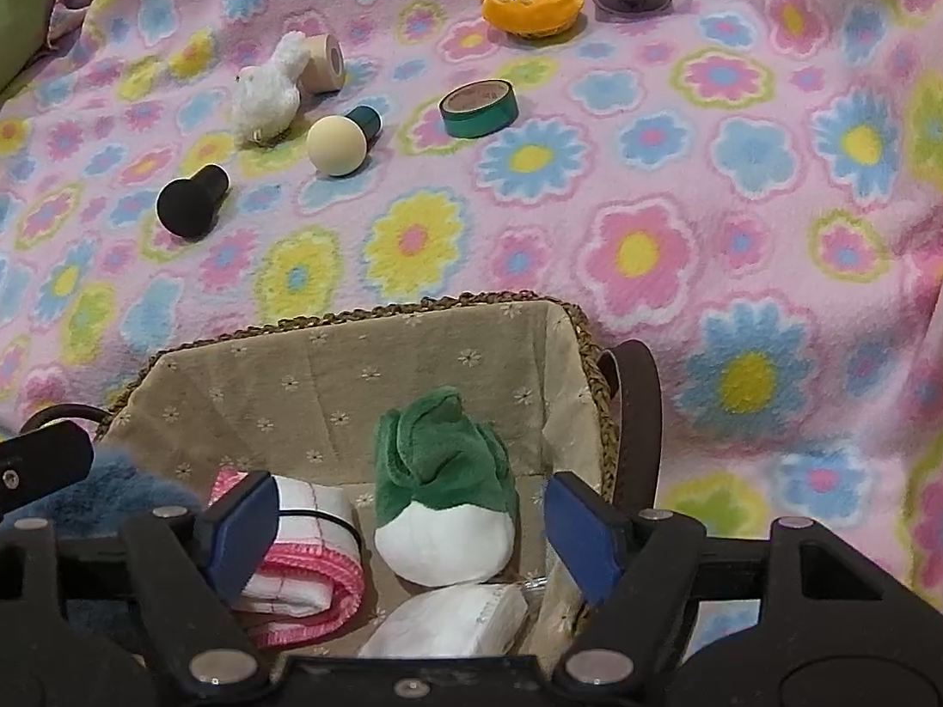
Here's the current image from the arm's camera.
1. Placing cropped thumbnails of the green plush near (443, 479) and the white plush toy side by side in their original left-to-right order, which would be at the left end, the white plush toy or the green plush?
A) the white plush toy
B) the green plush
A
2. If the screen darkens row by row starting at the top, which of the white plush toy or the green plush goes dark first?
A) the white plush toy
B) the green plush
A
3. To make space for a caption beside the green plush, away from the white plush toy, should the image be padded on the left or right edge?
A) left
B) right
B
4. Which is safer from a crop that removes the bottom part of the photo, the white plush toy or the green plush?
A) the white plush toy
B) the green plush
A
5. If a depth image from this camera shows near things brighter, would the green plush appear brighter than the white plush toy?
A) no
B) yes
B
